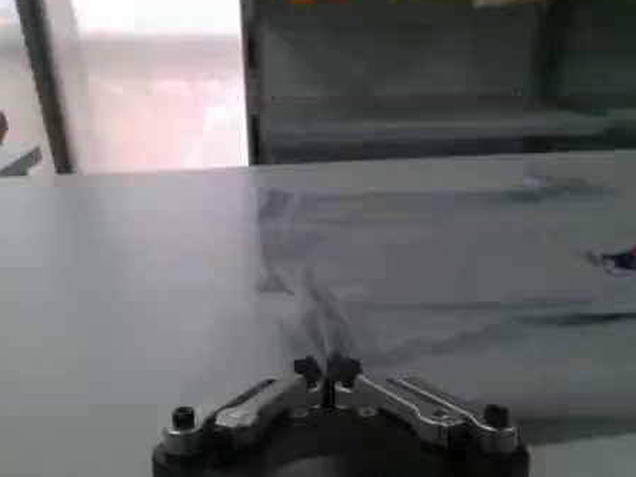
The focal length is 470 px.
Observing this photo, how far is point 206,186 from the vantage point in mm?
546

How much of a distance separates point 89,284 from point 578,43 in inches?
58.31

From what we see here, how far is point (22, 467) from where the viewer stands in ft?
0.68

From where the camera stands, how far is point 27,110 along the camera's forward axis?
5.223 feet

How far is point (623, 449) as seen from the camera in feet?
0.73

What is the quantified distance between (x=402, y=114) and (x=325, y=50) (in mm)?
337

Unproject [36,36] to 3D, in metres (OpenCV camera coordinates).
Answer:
(-0.919, -0.660, 1.487)

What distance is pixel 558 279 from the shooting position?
32.6 cm

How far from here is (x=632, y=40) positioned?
3.898 feet

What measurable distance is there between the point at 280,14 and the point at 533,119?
2.455 feet

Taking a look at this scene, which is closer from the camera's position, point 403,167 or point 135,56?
point 403,167

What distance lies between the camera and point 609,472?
0.705 feet

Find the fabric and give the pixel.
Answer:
[316, 317]

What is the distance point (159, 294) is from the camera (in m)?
0.34

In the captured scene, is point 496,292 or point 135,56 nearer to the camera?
point 496,292

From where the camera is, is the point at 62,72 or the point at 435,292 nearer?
the point at 435,292

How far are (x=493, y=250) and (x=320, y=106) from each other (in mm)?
1079

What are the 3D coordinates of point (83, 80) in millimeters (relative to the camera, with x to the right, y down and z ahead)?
(-801, -539, 1567)
